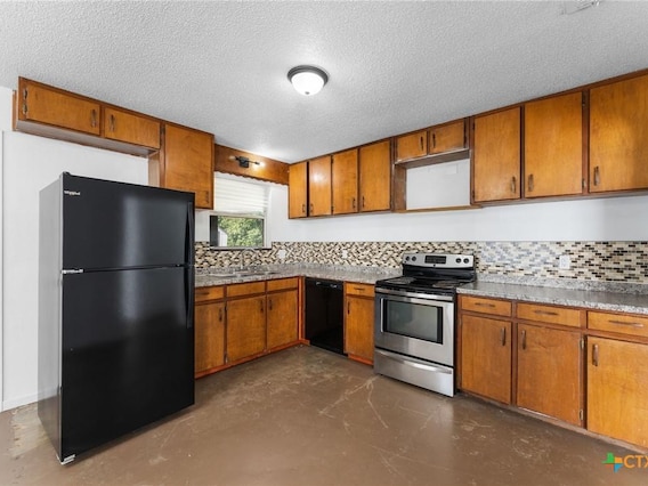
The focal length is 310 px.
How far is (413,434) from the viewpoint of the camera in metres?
2.12

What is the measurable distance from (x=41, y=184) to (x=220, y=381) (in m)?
2.31

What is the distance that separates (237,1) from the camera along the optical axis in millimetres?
1540

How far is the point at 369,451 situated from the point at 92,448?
1771 millimetres

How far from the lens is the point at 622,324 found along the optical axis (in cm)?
188

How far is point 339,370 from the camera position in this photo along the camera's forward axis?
3.24 meters

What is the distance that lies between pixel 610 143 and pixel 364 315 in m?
2.56

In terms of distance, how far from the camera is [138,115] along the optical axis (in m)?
2.90

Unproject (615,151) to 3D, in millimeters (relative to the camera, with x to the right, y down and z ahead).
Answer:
(2130, -671, 2164)

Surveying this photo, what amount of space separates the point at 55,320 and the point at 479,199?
3.35m

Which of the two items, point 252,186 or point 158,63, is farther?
point 252,186

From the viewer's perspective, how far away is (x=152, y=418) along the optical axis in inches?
87.5

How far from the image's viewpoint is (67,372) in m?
1.89

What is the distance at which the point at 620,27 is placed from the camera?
1656mm

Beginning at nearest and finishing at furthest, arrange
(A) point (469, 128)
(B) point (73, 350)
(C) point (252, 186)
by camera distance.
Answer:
(B) point (73, 350) → (A) point (469, 128) → (C) point (252, 186)

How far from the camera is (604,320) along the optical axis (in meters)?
1.95

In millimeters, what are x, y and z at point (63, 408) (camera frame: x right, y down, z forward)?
(-1536, 981, 1882)

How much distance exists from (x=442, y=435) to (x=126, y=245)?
98.7 inches

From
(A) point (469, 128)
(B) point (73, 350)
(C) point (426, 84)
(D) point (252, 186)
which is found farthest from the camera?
(D) point (252, 186)

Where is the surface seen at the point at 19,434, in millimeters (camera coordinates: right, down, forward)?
(-2092, 1318, 2209)

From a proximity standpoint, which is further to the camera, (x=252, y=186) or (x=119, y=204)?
(x=252, y=186)

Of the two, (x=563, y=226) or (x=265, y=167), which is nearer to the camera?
(x=563, y=226)

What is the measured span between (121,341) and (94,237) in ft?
2.28
